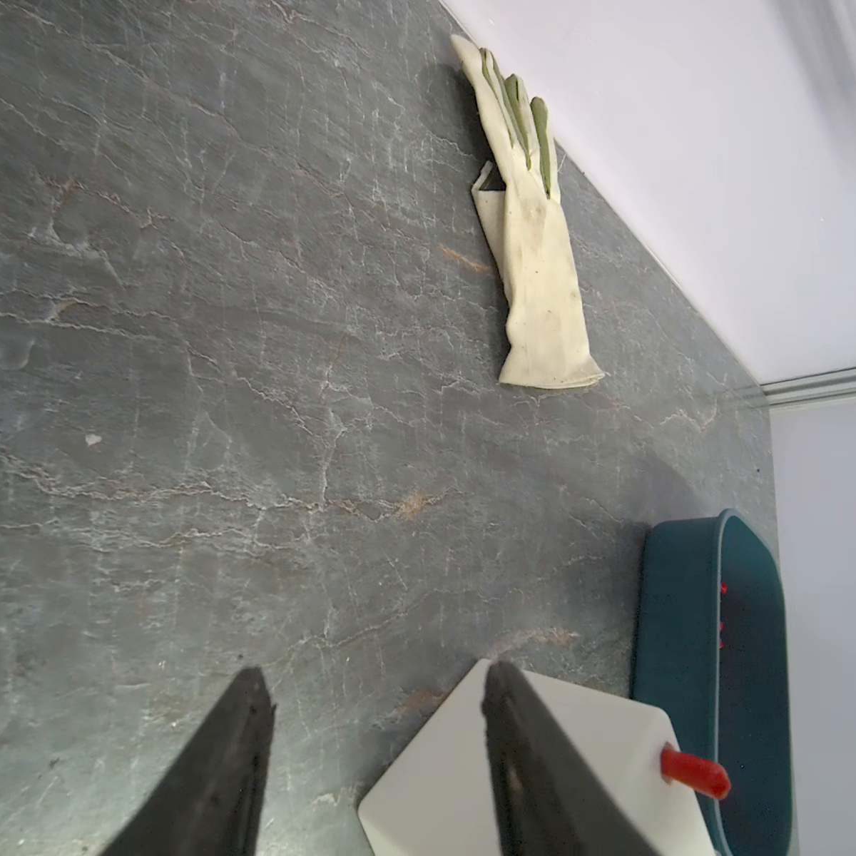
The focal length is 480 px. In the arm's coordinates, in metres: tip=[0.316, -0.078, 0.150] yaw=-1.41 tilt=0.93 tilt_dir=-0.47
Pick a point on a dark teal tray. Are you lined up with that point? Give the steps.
Dark teal tray: pixel (702, 679)
Going straight down, the gripper lands at: (168, 618)
Gap right in the picture ≈ 0.361 m
Gap up in the picture ≈ -0.062 m
Picture right, in the arm's axes = (cos(yaw), sin(yaw)) = (cos(-1.41), sin(-1.41)) = (0.160, -0.987)
Picture up, in the arm's axes = (-sin(yaw), cos(yaw)) = (0.987, 0.160)
Move = gap right × picture right + gap up × picture up = 0.361 × (0.160, -0.987) + (-0.062) × (0.987, 0.160) = (-0.003, -0.366) m
New position = tip + move = (0.316, -0.078) + (-0.003, -0.366) = (0.313, -0.444) m
Distance to move = √((-0.003)² + (-0.366)²) = 0.366 m
Lined up (within 0.02 m)? 0.366 ≥ 0.02, so no
